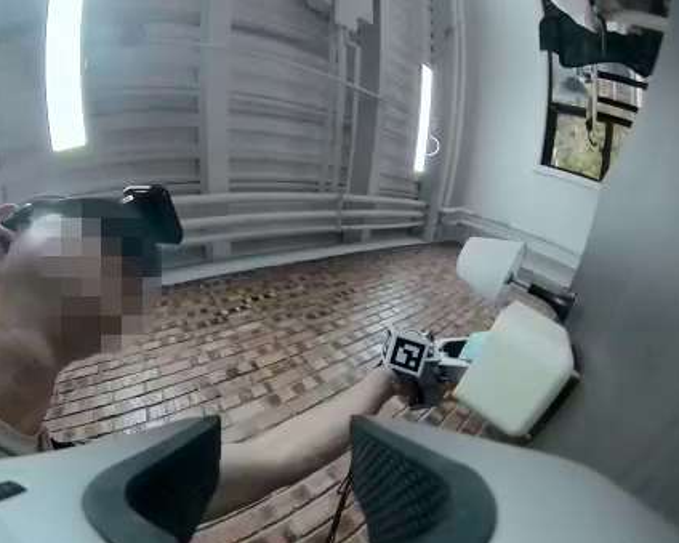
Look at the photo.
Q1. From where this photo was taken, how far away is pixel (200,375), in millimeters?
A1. 708 millimeters

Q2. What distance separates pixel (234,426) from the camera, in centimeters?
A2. 56.6 centimeters

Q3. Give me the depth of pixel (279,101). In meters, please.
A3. 1.861 meters

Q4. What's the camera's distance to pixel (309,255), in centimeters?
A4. 209.8 centimeters

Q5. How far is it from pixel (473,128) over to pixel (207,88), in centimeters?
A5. 335.4 centimeters

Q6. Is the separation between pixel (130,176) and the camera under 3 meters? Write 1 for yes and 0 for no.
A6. 1

